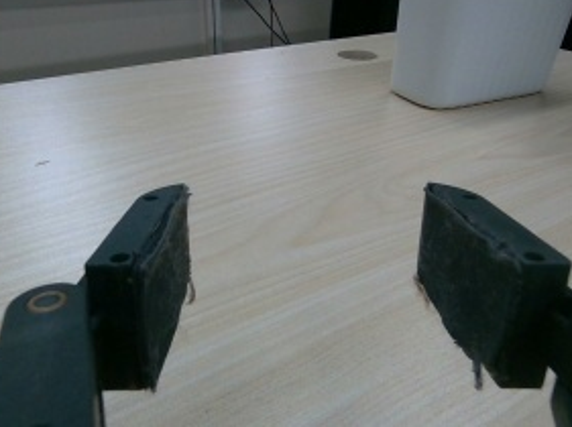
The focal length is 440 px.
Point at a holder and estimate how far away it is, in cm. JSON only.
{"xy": [483, 25], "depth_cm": 33.1}
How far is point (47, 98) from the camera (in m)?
0.381
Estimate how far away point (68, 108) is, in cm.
36.2
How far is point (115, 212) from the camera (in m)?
0.231
